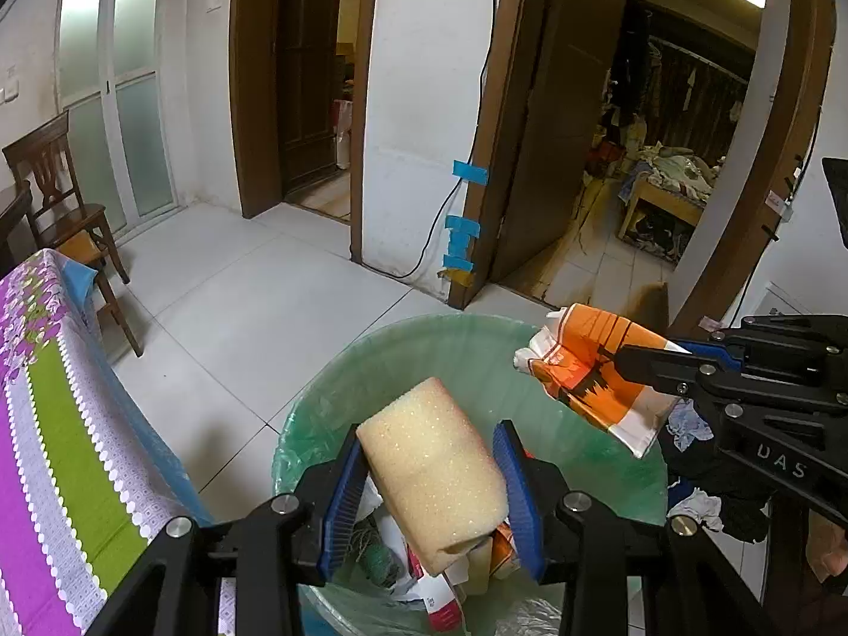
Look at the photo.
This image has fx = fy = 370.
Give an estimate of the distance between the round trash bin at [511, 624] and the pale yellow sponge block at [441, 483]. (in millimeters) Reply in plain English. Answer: As the crow flies, the round trash bin at [511, 624] to the pale yellow sponge block at [441, 483] is 147 mm.
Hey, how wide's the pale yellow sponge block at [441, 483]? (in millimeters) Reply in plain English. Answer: From the image, the width of the pale yellow sponge block at [441, 483] is estimated at 34 mm.
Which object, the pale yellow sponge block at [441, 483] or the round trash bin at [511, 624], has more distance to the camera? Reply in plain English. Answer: Comparing how far the pale yellow sponge block at [441, 483] and the round trash bin at [511, 624] are from the camera, the farther is the round trash bin.
